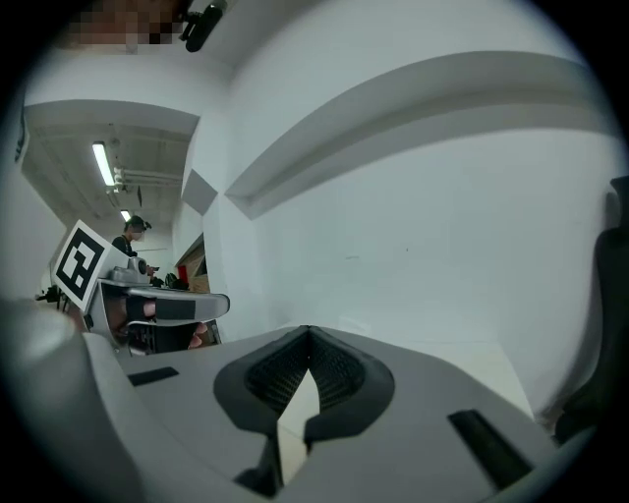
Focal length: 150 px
In the comparison between the spot at (380, 283) and the spot at (240, 129), the closer to the camera is the spot at (380, 283).
The spot at (240, 165) sits 59 cm from the camera.
The camera is separated from the spot at (257, 185) by 71 cm.
Between the spot at (445, 186) and the spot at (381, 306), the one lying at greater depth is the spot at (381, 306).
The spot at (210, 128) appears at a camera distance of 64 cm.
